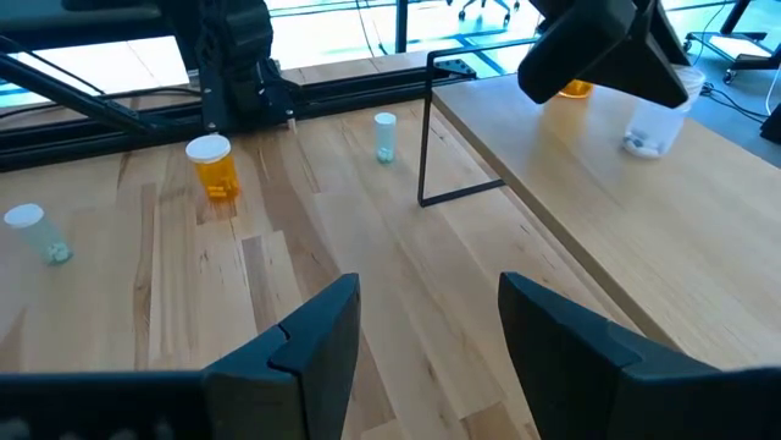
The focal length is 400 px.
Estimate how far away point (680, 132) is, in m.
0.320
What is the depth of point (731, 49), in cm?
278.7
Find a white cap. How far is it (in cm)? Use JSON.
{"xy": [208, 148], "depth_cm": 42.8}
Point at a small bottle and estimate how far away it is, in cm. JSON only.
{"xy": [26, 219], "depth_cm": 35.5}
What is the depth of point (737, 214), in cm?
25.1
